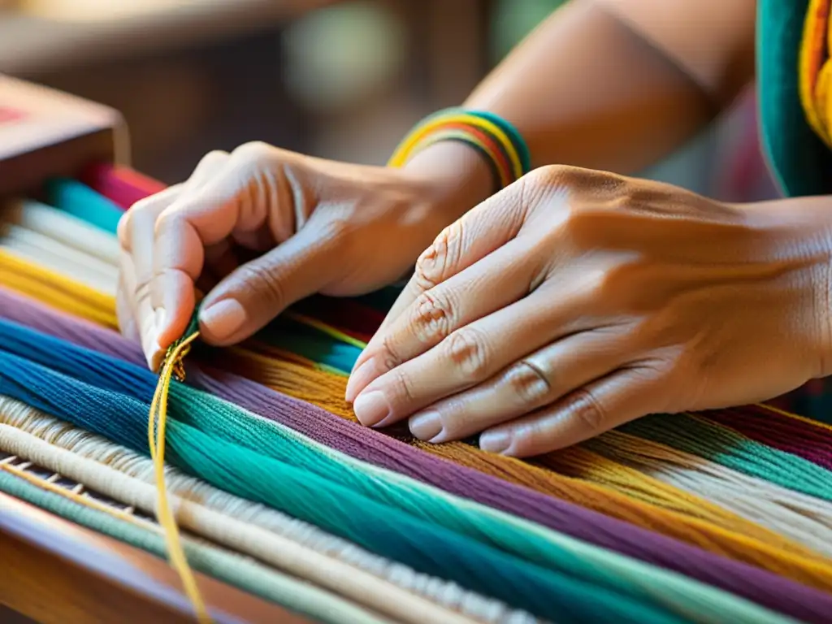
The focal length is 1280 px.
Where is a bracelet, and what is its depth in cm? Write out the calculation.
Pixel: (474, 135)
Endpoints: (410, 132), (528, 151)
Span in the image = sqrt((528 - 410)^2 + (151 - 132)^2) = 120 px
Physical span: about 6.2 cm
Depth = focal length * physical span / span in the image = 1280 * 6.2 / 120 = 66.1 cm
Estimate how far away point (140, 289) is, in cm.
57.4
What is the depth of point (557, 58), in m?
0.716
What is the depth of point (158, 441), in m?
0.499
